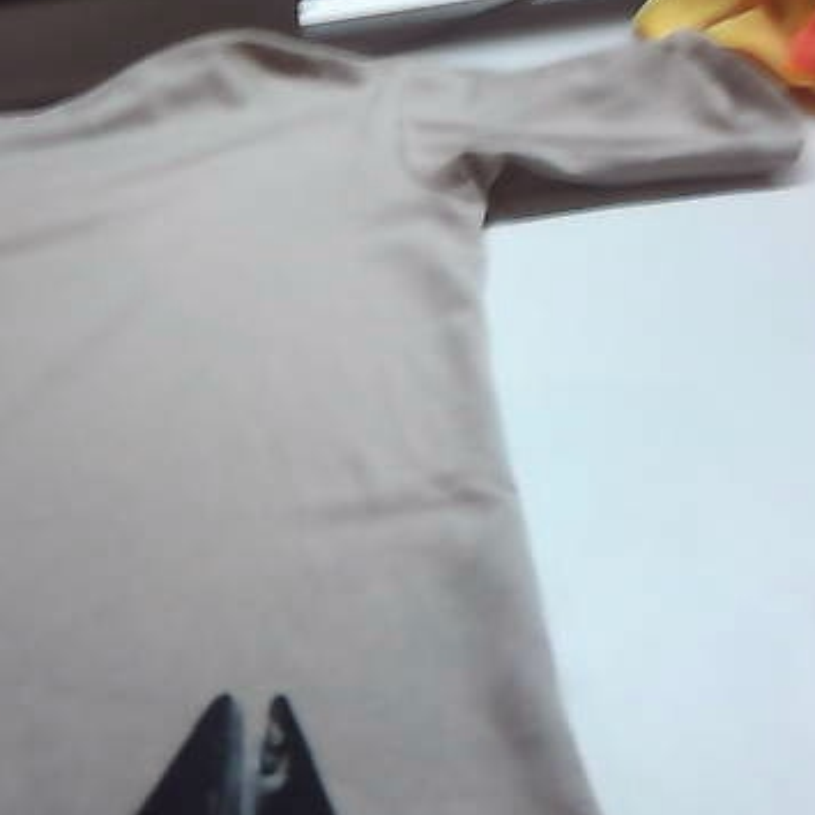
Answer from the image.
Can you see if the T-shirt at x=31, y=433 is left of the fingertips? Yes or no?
Yes

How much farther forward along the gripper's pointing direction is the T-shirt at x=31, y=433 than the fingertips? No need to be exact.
0.26 metres

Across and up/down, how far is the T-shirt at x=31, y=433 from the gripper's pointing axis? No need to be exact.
Left 0.12 metres / down 0.17 metres

